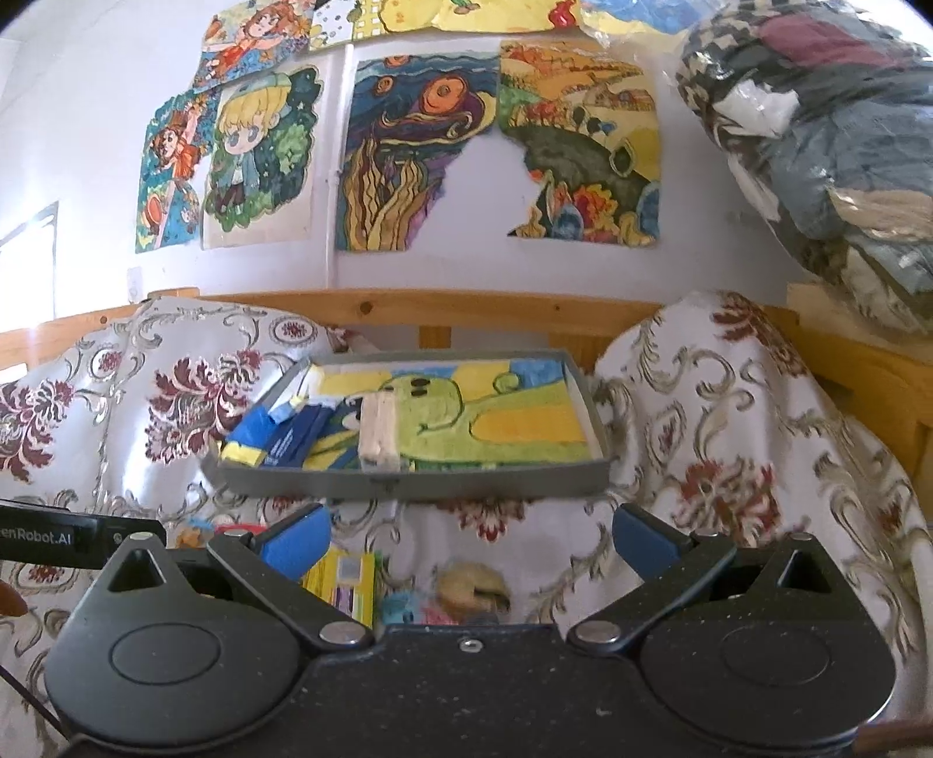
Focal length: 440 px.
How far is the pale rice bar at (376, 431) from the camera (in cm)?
40.5
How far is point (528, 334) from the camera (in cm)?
61.3
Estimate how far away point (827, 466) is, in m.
0.237
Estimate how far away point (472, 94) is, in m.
0.580
